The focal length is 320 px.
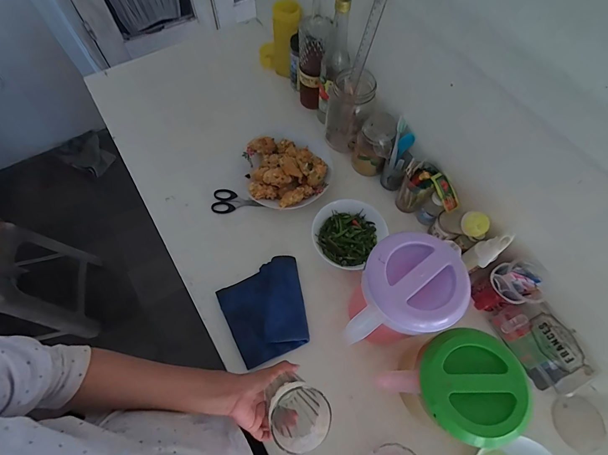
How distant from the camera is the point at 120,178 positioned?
139.7 cm

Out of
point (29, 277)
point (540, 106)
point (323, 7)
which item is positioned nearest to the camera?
point (540, 106)

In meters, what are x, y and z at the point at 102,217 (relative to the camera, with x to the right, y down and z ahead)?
(-0.841, -0.041, 1.346)

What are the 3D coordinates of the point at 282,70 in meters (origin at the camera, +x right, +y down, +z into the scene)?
(-0.061, -0.445, 0.911)

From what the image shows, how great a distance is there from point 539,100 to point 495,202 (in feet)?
0.631

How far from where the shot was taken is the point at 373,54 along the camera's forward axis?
590 mm

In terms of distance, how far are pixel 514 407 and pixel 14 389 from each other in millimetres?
521

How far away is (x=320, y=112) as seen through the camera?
78.5 cm

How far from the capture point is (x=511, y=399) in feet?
1.325

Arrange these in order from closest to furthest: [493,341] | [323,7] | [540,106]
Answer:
1. [493,341]
2. [540,106]
3. [323,7]

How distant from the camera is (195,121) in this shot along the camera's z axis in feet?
3.790

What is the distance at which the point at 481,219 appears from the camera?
0.546 meters

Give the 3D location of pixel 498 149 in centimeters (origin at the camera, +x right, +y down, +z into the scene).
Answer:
(37.0, -14.9, 61.4)

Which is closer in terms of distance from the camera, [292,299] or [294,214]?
[292,299]

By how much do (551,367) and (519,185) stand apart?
33.0 centimetres

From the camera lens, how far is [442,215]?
623mm

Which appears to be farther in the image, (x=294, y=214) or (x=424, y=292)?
(x=294, y=214)

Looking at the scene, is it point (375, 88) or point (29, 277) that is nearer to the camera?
point (375, 88)

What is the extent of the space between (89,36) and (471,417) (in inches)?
71.78

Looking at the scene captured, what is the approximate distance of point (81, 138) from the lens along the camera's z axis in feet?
5.204

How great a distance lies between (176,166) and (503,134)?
1138mm

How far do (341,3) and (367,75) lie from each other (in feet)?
0.421

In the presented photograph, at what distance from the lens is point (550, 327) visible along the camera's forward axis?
0.521 meters
